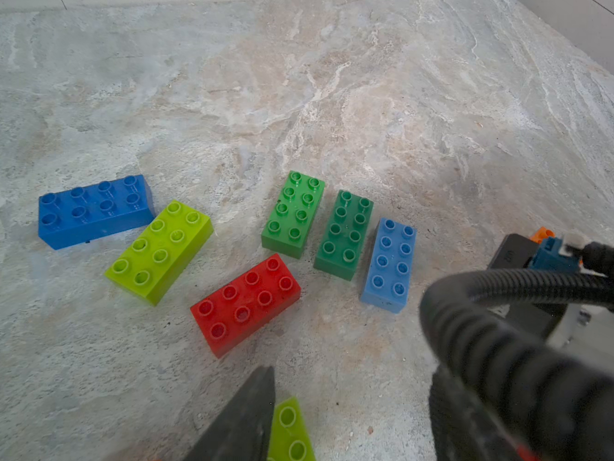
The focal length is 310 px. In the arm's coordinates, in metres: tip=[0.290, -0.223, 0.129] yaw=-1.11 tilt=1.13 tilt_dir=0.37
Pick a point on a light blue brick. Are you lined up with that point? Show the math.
Light blue brick: pixel (388, 264)
Spot straight below the gripper: (317, 412)
Offset right in the picture ≈ 0.046 m
Offset up in the picture ≈ 0.086 m
Picture right, in the arm's axes = (cos(yaw), sin(yaw)) = (cos(-1.11), sin(-1.11)) = (0.445, -0.896)
Picture up, in the arm's axes = (-sin(yaw), cos(yaw)) = (0.896, 0.445)
Move = offset right · picture right + offset up · picture up = 0.046 · (0.445, -0.896) + 0.086 · (0.896, 0.445) = (0.098, -0.003) m
Goal = tip + move = (0.290, -0.223) + (0.098, -0.003) = (0.388, -0.226) m
Length of the move = √(0.098² + (-0.003)²) = 0.098 m
Lined up (within 0.02 m)? 0.098 ≥ 0.02, so no
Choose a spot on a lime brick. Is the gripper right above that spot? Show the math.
Lime brick: pixel (290, 433)
Spot straight below the gripper: (317, 412)
Offset right in the picture ≈ -0.015 m
Offset up in the picture ≈ -0.010 m
Picture right, in the arm's axes = (cos(yaw), sin(yaw)) = (cos(-1.11), sin(-1.11)) = (0.445, -0.896)
Picture up, in the arm's axes = (-sin(yaw), cos(yaw)) = (0.896, 0.445)
Move = offset right · picture right + offset up · picture up = -0.015 · (0.445, -0.896) + (-0.010) · (0.896, 0.445) = (-0.016, 0.009) m
Goal = tip + move = (0.290, -0.223) + (-0.016, 0.009) = (0.274, -0.214) m
Length of the move = √((-0.016)² + 0.009²) = 0.018 m
Lined up (within 0.02 m)? 0.018 < 0.02, so yes
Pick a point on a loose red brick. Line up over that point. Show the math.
Loose red brick: pixel (244, 303)
Spot straight below the gripper: (317, 412)
Offset right in the picture ≈ -0.051 m
Offset up in the picture ≈ 0.052 m
Picture right, in the arm's axes = (cos(yaw), sin(yaw)) = (cos(-1.11), sin(-1.11)) = (0.445, -0.896)
Picture up, in the arm's axes = (-sin(yaw), cos(yaw)) = (0.896, 0.445)
Move = offset right · picture right + offset up · picture up = -0.051 · (0.445, -0.896) + 0.052 · (0.896, 0.445) = (0.024, 0.069) m
Goal = tip + move = (0.290, -0.223) + (0.024, 0.069) = (0.314, -0.154) m
Length of the move = √(0.024² + 0.069²) = 0.073 m
Lined up before moving (within 0.02 m)? 0.073 ≥ 0.02, so no
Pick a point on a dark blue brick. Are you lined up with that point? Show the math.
Dark blue brick: pixel (92, 209)
Spot straight below the gripper: (317, 412)
Offset right in the picture ≈ -0.163 m
Offset up in the picture ≈ 0.106 m
Picture right, in the arm's axes = (cos(yaw), sin(yaw)) = (cos(-1.11), sin(-1.11)) = (0.445, -0.896)
Picture up, in the arm's axes = (-sin(yaw), cos(yaw)) = (0.896, 0.445)
Move = offset right · picture right + offset up · picture up = -0.163 · (0.445, -0.896) + 0.106 · (0.896, 0.445) = (0.022, 0.193) m
Goal = tip + move = (0.290, -0.223) + (0.022, 0.193) = (0.312, -0.030) m
Length of the move = √(0.022² + 0.193²) = 0.194 m
Lined up (within 0.02 m)? 0.194 ≥ 0.02, so no
